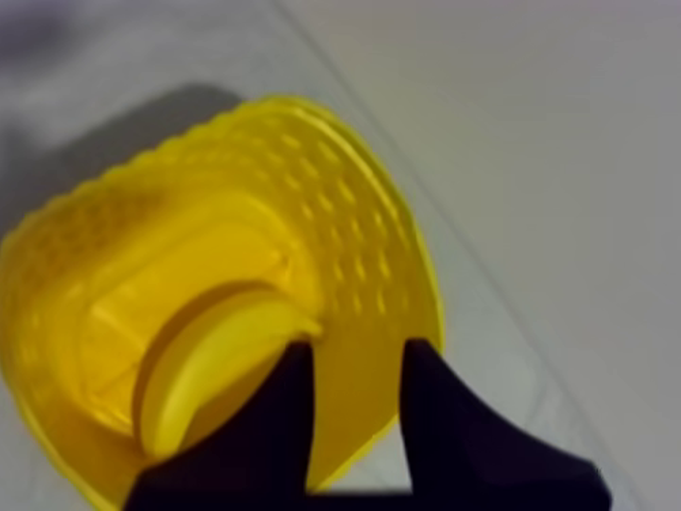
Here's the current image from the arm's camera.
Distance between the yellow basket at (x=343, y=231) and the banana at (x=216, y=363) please 4.7 inches
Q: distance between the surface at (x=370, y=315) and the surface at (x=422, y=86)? 8.0 inches
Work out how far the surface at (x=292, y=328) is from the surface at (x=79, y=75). 9.3 inches
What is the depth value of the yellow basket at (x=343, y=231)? 13.4 inches
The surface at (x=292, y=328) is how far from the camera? 14.4 inches
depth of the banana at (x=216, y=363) 13.1 inches
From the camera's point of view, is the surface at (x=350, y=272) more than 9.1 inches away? yep
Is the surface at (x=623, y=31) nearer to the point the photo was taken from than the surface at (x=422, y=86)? yep
